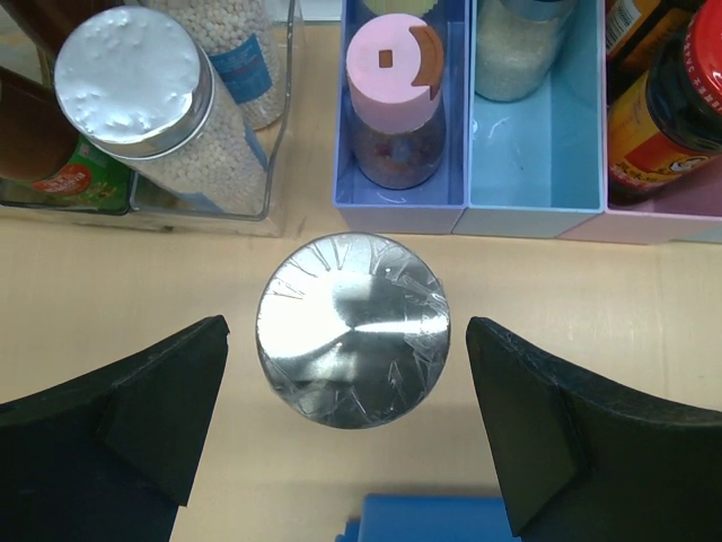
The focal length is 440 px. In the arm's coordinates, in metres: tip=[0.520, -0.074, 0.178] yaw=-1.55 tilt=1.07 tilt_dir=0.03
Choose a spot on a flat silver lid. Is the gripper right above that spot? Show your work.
Flat silver lid: at (352, 330)
Where the gripper would land: (347, 325)
Gap right in the image ≈ 0.002 m
Gap up in the image ≈ -0.001 m
Image right, in the arm's axes = (cos(yaw), sin(yaw)) = (cos(-1.55), sin(-1.55)) = (0.021, -1.000)
Image up, in the arm's axes = (-sin(yaw), cos(yaw)) = (1.000, 0.021)
Move = gap right × image right + gap up × image up = 0.002 × (0.021, -1.000) + (-0.001) × (1.000, 0.021) = (-0.001, -0.002) m
New position = tip + move = (0.520, -0.074) + (-0.001, -0.002) = (0.519, -0.076) m
Length of the move = √((-0.001)² + (-0.002)²) = 0.002 m
Lined up (within 0.02 m)? 0.002 < 0.02, so yes
